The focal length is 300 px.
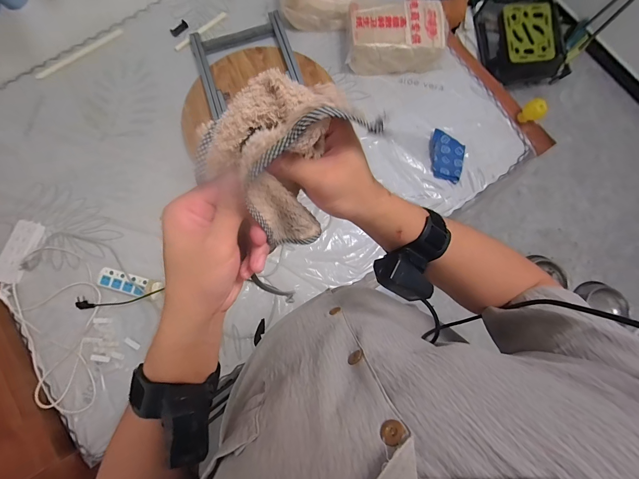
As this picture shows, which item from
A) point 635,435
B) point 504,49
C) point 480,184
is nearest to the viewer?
point 635,435

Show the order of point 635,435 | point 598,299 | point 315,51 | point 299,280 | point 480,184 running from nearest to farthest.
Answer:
point 635,435
point 299,280
point 480,184
point 315,51
point 598,299

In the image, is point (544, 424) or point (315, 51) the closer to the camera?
point (544, 424)

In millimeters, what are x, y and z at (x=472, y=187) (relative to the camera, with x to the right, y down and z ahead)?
(600, -203, 1192)

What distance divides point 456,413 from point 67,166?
1.420 metres

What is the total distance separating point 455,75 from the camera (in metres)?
1.321

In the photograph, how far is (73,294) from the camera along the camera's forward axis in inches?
40.25

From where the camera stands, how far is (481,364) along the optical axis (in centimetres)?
25.0

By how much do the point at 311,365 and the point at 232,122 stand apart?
9.00 inches

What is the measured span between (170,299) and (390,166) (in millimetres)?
1091

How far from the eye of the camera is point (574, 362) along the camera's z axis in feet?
0.791

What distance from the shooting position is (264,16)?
137.5 cm

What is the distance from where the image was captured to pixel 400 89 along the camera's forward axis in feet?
4.117

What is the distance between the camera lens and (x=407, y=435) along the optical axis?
0.641ft

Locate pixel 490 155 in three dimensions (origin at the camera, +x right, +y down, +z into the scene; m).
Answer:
(0.677, -0.331, 1.206)

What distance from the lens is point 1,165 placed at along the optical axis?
3.643 feet

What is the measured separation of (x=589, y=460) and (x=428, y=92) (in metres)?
1.412

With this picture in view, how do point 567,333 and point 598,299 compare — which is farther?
point 598,299

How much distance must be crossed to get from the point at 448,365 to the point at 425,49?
4.433 feet

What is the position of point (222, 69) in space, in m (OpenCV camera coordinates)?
(-0.401, -0.707, 1.266)

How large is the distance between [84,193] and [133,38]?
28.33 inches

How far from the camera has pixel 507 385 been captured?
0.225 m

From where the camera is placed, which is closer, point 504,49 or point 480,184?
point 480,184
